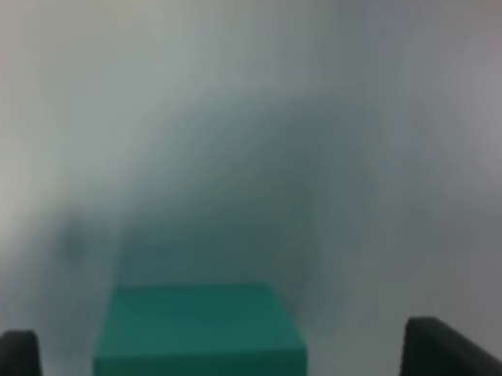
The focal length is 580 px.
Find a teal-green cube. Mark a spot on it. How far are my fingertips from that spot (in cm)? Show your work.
Where the fingertips would meet: pixel (208, 351), depth ~ 12.0 cm
Teal-green cube: pixel (201, 359), depth ~ 10.4 cm
Forward = object depth - fingertip depth = 10.4 - 12.0 = -1.6 cm
Right of the fingertips ~ -0.2 cm
Down from the fingertips ~ -0.3 cm
Total distance = sqrt(forward**2 + right**2 + down**2) = sqrt((-1.6)**2 + (-0.2)**2 + (-0.3)**2) = 1.6 cm
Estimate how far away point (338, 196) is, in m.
0.14
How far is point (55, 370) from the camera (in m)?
0.14
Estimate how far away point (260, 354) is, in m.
0.11
